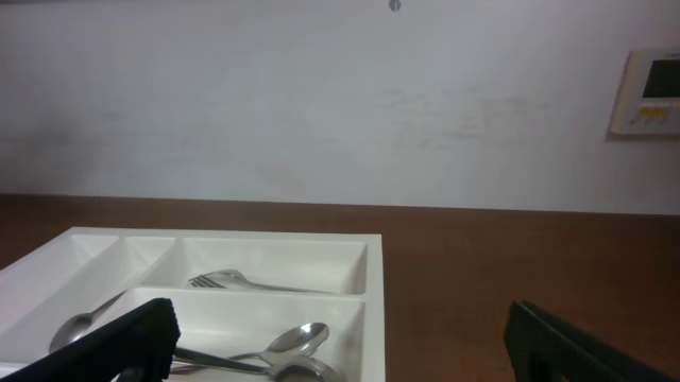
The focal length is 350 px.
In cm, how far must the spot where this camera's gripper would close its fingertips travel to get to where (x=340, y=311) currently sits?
25.6

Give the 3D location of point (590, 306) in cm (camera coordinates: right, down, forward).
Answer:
(28.4, 13.1, 38.2)

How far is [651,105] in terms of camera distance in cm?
50.7

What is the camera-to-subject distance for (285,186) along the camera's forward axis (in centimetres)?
65.5

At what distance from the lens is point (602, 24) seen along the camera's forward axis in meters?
0.489

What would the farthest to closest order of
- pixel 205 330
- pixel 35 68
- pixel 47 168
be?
pixel 47 168 → pixel 35 68 → pixel 205 330

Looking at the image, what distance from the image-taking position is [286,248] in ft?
1.435

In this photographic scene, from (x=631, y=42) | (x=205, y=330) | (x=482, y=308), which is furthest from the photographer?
(x=631, y=42)

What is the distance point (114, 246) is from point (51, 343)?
0.425 feet

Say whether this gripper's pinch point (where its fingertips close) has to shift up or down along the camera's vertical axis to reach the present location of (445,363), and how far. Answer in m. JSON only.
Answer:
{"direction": "down", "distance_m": 0.126}

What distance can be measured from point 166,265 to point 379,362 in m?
0.281

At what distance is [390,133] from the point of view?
59.2 cm

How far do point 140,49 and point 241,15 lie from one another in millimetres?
196

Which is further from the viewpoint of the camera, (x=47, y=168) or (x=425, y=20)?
(x=47, y=168)

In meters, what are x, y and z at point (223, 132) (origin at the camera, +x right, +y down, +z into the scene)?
(-0.208, -0.106, 0.632)

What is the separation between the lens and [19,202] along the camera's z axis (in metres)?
0.696

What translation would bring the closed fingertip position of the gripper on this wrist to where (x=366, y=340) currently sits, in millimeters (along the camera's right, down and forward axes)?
(24, 88, 186)

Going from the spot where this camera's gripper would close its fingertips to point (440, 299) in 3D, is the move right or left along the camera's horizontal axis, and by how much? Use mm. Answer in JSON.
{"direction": "right", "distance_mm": 120}

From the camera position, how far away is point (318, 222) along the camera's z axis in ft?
1.921

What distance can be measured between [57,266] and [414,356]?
0.453 metres

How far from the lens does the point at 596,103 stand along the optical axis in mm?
528

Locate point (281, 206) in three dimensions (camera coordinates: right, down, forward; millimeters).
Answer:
(-105, 31, 649)

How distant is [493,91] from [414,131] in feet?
0.444

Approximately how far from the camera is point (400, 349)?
33.3cm

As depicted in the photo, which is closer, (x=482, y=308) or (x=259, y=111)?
(x=482, y=308)

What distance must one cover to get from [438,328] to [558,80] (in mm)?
425

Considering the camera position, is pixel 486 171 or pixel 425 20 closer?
pixel 425 20
